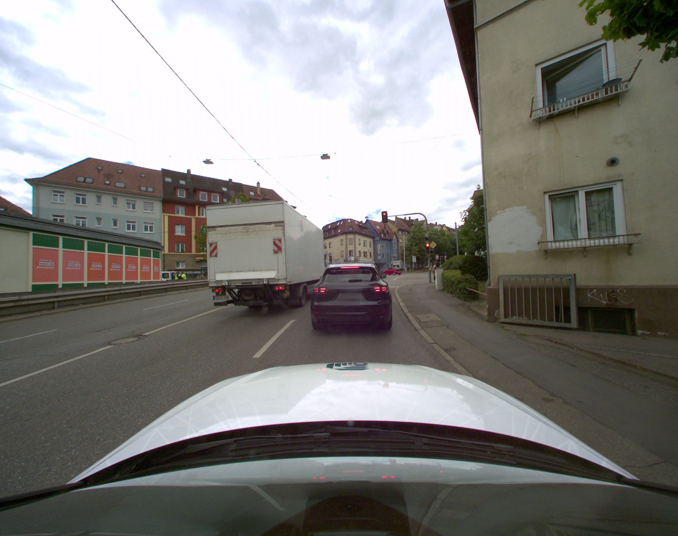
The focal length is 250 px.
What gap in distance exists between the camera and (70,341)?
18.5 feet

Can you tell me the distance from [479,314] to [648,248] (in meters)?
3.34

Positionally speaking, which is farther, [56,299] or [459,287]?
[56,299]

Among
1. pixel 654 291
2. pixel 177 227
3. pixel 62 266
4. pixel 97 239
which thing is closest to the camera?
pixel 654 291

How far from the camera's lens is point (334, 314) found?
18.5 ft

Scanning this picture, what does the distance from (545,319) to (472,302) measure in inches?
102

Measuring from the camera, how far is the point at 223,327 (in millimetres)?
6623

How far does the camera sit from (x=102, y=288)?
1218 cm

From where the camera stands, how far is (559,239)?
5455mm

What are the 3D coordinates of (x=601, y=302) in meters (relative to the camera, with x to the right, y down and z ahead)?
(5.21, 0.73, 5.14)

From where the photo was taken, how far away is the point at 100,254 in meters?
14.1

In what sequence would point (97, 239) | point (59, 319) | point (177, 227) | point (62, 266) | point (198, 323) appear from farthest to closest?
point (177, 227)
point (97, 239)
point (62, 266)
point (59, 319)
point (198, 323)

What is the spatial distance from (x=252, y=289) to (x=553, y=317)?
27.3 ft

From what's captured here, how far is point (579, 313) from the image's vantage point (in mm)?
5590

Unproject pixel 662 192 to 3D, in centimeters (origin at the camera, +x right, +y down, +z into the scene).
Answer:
(599, -137, 476)

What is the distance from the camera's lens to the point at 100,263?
14.1 m

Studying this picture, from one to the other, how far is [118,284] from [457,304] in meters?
16.1

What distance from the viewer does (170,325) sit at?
22.8 feet

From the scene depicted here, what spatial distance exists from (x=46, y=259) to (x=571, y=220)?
764 inches

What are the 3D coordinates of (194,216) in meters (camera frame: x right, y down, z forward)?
(-26.48, -8.74, 45.05)

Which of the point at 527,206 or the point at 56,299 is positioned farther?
the point at 56,299

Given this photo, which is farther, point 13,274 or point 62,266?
point 62,266

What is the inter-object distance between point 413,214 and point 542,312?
1614 centimetres
